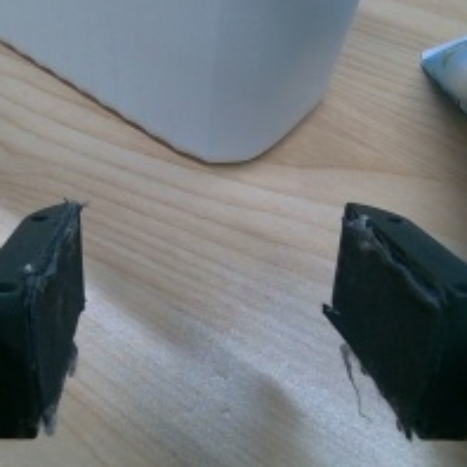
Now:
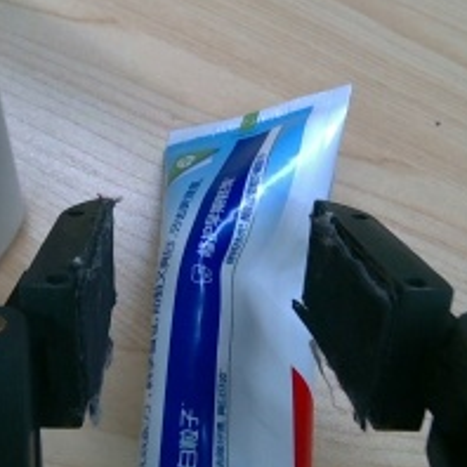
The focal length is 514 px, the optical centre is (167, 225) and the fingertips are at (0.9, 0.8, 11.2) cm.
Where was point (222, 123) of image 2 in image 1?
out of view
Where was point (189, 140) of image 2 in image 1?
[449, 46]
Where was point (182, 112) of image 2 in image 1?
[427, 42]
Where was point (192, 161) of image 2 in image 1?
[465, 54]
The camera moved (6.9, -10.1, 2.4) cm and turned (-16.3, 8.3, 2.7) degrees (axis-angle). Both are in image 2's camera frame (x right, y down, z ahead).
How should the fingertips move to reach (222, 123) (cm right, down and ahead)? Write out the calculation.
Same point in image 1: out of view, so can't triangulate
Depth by eye ≈ 15.5 cm
Right of the camera = (x - centre x) * depth / focal length = (222 - 167) * 15.5 / 514 = 1.7 cm
Down from the camera = (y - centre y) * depth / focal length = (123 - 225) * 15.5 / 514 = -3.1 cm
From the fingertips = (right, down, depth) - fingertips = (1.7, -3.1, 15.5) - (0.9, 0.8, 11.2) = (0.8, -3.9, 4.3) cm
Between the fingers? no
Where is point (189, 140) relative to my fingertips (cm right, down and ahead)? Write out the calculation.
Same point in image 1: (449, 46)
Lens distortion: small
With the camera's turn undone = (449, 46) rotated by (16.3, -8.3, -2.7) degrees = (380, -134)
Disparity in y = -134 - 140 = -274 px
Pixels from centre = -134 - 225 = -359 px
Depth = (focal length * move down - pixels from centre * move ahead) / disparity = (514 * (-10.1) - (-359) * 2.4) / (-274) = (-5191.4 - (-861.6)) / (-274) = -4329.8 / (-274) = 15.8 cm
Right of the camera = (x - centre x) * depth / focal length = (189 - 167) * 15.8 / 514 = 0.7 cm
Down from the camera = (y - centre y) * depth / focal length = (140 - 225) * 15.8 / 514 = -2.6 cm
From the fingertips = (right, down, depth) - fingertips = (0.7, -2.6, 15.8) - (0.9, 0.8, 11.2) = (-0.2, -3.4, 4.6) cm
Between the fingers? no
